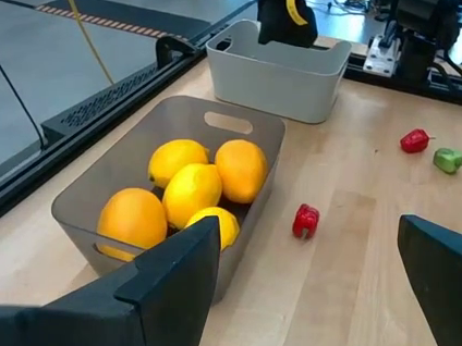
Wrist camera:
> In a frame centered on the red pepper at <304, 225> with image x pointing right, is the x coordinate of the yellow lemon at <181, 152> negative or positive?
negative
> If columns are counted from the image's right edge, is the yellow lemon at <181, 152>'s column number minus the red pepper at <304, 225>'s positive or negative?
positive
